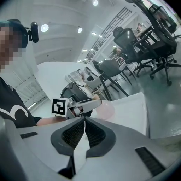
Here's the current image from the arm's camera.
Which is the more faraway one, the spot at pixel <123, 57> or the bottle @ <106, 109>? The spot at pixel <123, 57>
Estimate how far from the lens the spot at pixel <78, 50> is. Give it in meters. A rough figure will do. ~5.48 meters
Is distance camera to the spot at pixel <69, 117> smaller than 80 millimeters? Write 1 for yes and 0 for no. 0
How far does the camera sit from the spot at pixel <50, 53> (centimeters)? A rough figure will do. ~349 centimeters
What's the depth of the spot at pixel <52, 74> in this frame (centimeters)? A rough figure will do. ~227 centimeters
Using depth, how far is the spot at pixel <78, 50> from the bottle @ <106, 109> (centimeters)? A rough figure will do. ~737 centimeters
